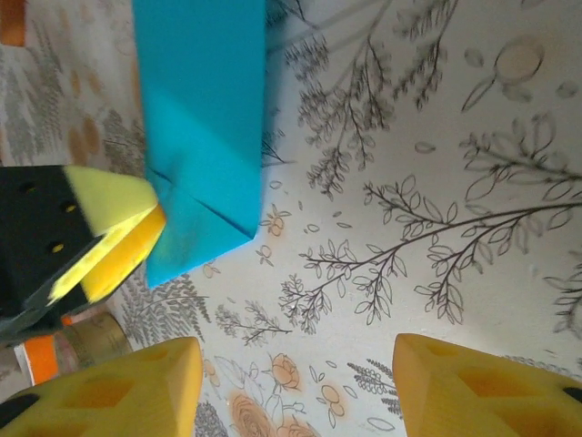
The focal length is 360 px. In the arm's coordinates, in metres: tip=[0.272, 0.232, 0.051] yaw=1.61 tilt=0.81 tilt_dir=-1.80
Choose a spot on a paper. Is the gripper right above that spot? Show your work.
Paper: pixel (204, 109)
Going straight down, the gripper lands at: (377, 303)
Gap right in the picture ~ -0.081 m
Gap up in the picture ~ 0.067 m
Picture right, in the arm's axes = (cos(yaw), sin(yaw)) = (cos(1.61), sin(1.61)) = (-0.039, 0.999)
Picture up, in the arm's axes = (-sin(yaw), cos(yaw)) = (-0.999, -0.039)
Move = gap right * picture right + gap up * picture up = -0.081 * (-0.039, 0.999) + 0.067 * (-0.999, -0.039) = (-0.064, -0.084) m
Goal = tip + move = (0.272, 0.232) + (-0.064, -0.084) = (0.208, 0.148) m
Length of the move = sqrt((-0.064)**2 + (-0.084)**2) = 0.106 m
Lined up (within 0.02 m)? 0.106 >= 0.02, so no
